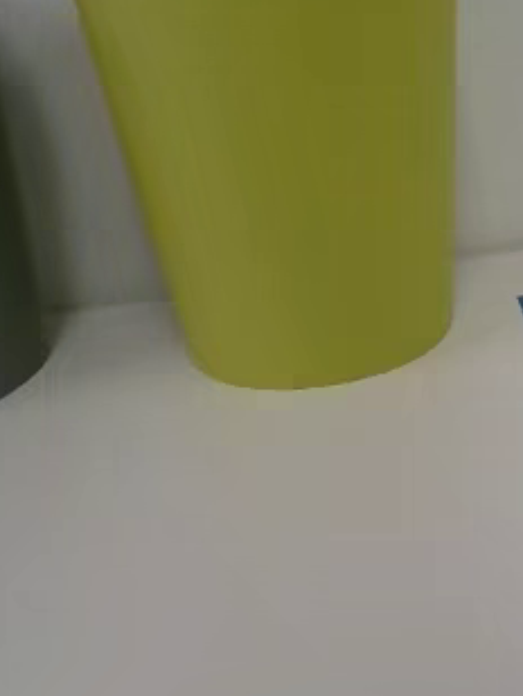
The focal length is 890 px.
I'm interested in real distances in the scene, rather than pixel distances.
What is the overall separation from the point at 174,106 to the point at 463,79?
240 millimetres

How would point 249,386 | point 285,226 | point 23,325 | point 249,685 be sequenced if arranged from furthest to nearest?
point 23,325, point 249,386, point 285,226, point 249,685

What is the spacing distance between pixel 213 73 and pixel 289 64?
34 millimetres

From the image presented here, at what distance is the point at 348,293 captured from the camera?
445mm

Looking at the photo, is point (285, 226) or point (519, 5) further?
point (519, 5)

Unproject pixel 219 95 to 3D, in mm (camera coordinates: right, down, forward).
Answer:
(-19, -113, 402)

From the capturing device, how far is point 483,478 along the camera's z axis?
363 millimetres

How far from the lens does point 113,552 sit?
1.180 feet

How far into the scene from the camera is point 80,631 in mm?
317

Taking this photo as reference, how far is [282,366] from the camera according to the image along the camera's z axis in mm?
465

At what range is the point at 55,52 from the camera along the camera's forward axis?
578 mm

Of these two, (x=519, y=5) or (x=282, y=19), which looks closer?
(x=282, y=19)

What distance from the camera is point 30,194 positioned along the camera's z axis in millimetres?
622

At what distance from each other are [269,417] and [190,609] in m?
0.14

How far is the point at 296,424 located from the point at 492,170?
0.26 m

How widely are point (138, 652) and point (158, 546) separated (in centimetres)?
6.1

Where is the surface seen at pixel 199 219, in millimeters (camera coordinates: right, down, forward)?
(-30, -63, 441)

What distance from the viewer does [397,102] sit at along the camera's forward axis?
413 millimetres

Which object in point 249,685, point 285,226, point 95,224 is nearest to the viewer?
point 249,685

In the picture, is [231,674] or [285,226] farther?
[285,226]

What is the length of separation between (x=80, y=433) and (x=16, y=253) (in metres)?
0.13

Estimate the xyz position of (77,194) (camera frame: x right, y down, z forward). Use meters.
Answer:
(-0.127, -0.106, 0.619)

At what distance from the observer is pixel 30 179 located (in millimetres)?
616
